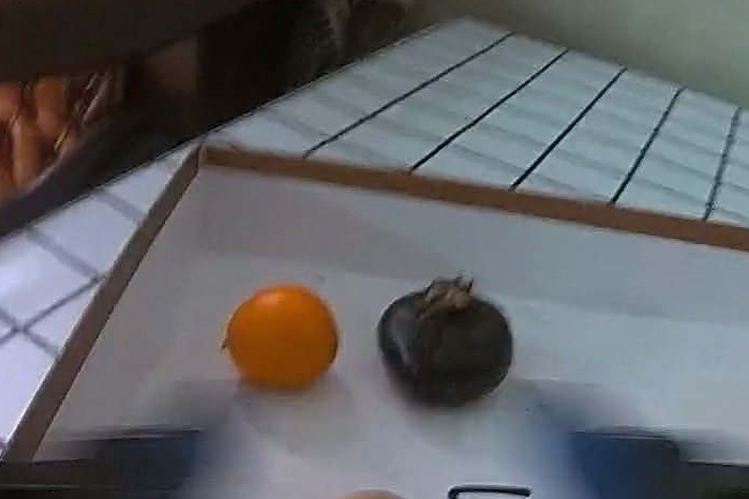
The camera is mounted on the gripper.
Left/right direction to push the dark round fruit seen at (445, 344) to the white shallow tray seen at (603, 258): right.
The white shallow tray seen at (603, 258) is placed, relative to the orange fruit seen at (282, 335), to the right in this shot.
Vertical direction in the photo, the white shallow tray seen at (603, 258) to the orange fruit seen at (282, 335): down.
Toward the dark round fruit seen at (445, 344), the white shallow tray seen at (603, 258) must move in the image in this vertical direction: down.
